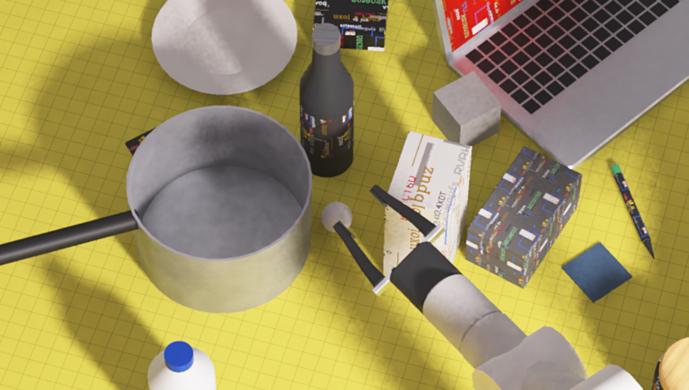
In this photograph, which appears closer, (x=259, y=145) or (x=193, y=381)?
(x=193, y=381)

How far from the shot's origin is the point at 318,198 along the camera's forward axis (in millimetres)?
2714

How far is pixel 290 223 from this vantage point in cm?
269.1

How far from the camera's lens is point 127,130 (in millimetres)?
2764

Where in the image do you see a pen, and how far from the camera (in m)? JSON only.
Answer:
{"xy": [632, 208], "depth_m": 2.695}

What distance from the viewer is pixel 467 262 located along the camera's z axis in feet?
8.756

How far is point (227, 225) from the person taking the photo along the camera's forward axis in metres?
2.690

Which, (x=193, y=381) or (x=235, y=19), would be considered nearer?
(x=193, y=381)

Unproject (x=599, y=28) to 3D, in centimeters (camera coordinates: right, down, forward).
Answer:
(29.9, -19.6, 282.9)

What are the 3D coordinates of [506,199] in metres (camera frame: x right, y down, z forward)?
(0.177, 0.005, 2.633)

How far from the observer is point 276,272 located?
259.9cm

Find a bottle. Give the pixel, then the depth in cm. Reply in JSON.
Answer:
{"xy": [327, 106], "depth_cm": 261.2}

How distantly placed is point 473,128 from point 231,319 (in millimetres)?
354

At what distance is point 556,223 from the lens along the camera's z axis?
2.647 metres

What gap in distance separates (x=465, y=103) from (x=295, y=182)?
0.700 feet

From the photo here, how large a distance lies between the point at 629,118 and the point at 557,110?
82mm

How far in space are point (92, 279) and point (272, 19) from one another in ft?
1.312

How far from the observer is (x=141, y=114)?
277.6 centimetres
